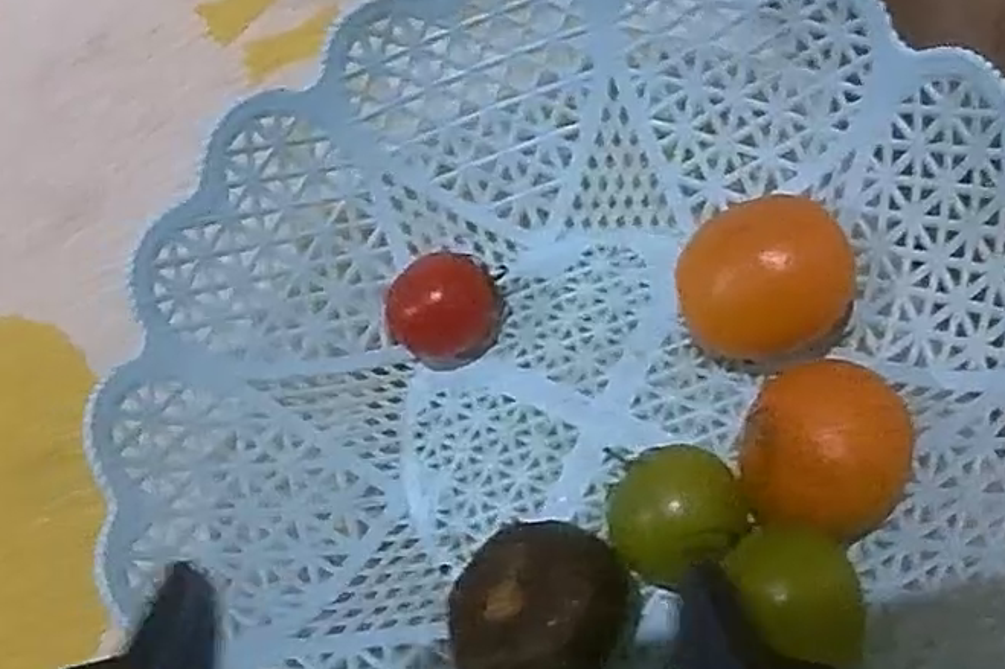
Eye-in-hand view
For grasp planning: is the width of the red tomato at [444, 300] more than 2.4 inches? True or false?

False.

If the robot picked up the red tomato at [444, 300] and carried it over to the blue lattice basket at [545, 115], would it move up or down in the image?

Up.

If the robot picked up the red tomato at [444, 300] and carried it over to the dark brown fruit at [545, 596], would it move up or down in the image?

Down.

